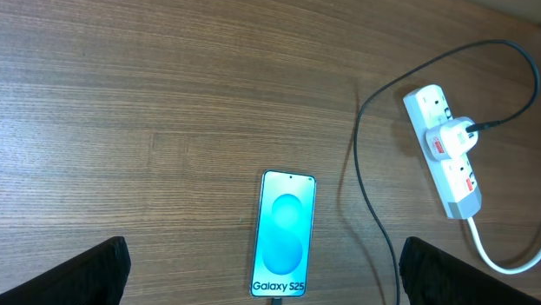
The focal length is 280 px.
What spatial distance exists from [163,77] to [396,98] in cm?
33.1

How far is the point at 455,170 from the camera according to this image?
42.0 cm

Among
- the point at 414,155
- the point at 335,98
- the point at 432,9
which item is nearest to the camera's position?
the point at 335,98

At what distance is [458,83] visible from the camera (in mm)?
479

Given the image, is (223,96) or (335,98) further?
(335,98)

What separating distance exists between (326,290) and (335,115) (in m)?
0.229

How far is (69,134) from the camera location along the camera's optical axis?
27.8cm

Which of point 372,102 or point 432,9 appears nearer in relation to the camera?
point 372,102

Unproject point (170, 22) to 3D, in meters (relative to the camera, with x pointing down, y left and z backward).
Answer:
(-0.151, 0.116, -0.324)

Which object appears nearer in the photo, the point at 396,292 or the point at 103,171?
the point at 103,171

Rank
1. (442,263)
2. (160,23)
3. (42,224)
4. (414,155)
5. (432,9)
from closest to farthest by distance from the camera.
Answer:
1. (442,263)
2. (42,224)
3. (160,23)
4. (414,155)
5. (432,9)

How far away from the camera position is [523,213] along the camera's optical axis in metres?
0.503

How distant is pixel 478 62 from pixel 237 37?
0.440 metres

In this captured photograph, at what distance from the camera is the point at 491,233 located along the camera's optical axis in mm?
471

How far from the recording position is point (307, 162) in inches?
14.40

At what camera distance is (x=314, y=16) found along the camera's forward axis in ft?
1.285

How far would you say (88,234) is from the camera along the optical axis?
0.904 ft

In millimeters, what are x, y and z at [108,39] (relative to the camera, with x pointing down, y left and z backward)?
(-122, 175, -299)

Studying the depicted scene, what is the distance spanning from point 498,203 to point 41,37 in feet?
2.252

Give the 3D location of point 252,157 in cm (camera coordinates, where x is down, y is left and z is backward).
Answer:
(0.6, 2.2, -34.1)

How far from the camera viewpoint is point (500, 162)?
1.629 feet

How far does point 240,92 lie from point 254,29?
86 millimetres

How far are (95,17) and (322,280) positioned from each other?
0.402 m
